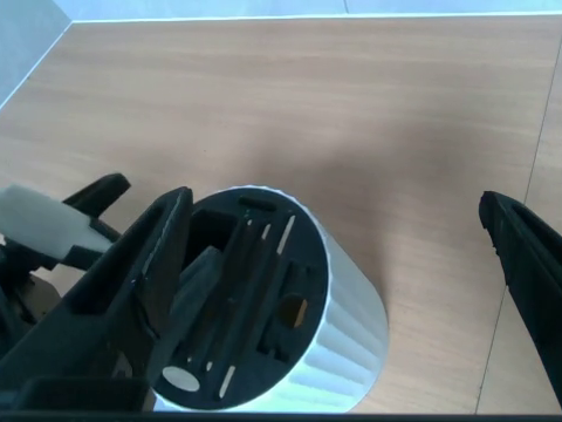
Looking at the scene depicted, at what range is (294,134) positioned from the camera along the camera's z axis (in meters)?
0.54

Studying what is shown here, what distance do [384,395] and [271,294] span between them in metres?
0.21

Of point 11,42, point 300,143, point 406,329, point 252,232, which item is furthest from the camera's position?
point 11,42

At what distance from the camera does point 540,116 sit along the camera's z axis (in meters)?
0.41

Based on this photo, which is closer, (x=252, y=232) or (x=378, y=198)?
(x=252, y=232)

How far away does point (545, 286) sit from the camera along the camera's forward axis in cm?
8.8

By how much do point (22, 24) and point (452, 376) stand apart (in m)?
1.11

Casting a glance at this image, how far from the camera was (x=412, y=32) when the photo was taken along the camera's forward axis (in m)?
0.52

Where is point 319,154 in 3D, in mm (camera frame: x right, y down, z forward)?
(52, -76, 515)

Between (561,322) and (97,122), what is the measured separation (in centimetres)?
80.5

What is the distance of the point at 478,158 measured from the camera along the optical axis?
16.52 inches

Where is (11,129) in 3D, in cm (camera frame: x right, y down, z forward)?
(-58.2, -17.7, 87.9)

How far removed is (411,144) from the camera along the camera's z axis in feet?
1.52

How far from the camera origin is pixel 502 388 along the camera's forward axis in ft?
1.04

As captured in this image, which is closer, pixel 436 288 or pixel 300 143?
pixel 436 288

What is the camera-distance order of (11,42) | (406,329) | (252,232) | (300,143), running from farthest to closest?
(11,42) → (300,143) → (406,329) → (252,232)

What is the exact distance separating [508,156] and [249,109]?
368 millimetres

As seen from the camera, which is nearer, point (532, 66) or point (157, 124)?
point (532, 66)

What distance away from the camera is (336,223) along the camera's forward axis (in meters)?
0.46

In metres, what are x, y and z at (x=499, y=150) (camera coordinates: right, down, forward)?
(0.246, -0.068, 0.413)

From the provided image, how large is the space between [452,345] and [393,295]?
0.239 feet

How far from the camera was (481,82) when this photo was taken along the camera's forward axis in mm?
450

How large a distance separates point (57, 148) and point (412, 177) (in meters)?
0.68
